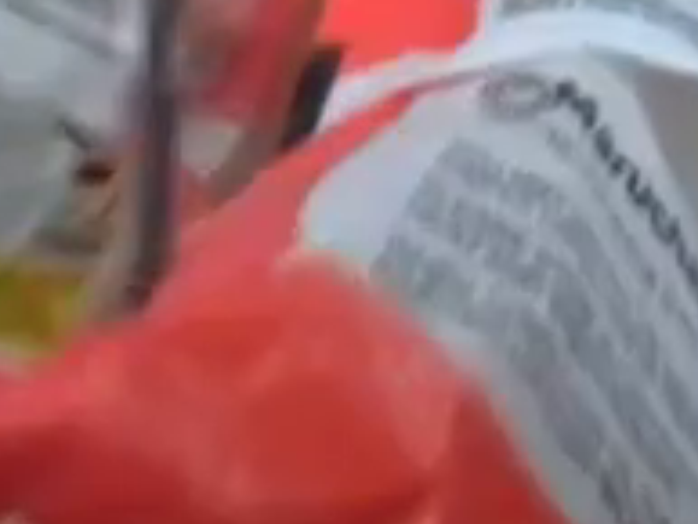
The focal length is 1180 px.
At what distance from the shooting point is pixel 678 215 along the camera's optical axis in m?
0.077

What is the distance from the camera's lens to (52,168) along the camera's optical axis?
0.157m

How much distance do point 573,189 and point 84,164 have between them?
0.097m

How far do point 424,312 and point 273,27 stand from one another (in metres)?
0.101

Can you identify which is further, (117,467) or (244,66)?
(244,66)

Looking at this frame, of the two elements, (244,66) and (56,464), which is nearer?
(56,464)

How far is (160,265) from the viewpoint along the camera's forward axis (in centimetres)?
16.8

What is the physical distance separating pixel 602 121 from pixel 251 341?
0.027 meters

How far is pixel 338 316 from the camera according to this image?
2.58 inches

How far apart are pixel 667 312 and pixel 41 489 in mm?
38

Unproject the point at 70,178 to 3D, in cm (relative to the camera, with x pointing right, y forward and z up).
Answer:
(-3.3, 15.8, 1.1)

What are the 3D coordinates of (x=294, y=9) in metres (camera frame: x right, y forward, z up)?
(-0.006, 0.161, 0.034)

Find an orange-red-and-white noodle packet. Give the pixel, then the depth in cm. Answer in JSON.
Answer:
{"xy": [569, 388], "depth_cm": 6.9}

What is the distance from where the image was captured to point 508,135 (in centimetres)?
7.3

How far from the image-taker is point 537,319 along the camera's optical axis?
6.9 centimetres

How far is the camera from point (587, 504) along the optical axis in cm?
6.9

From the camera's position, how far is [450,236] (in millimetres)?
69
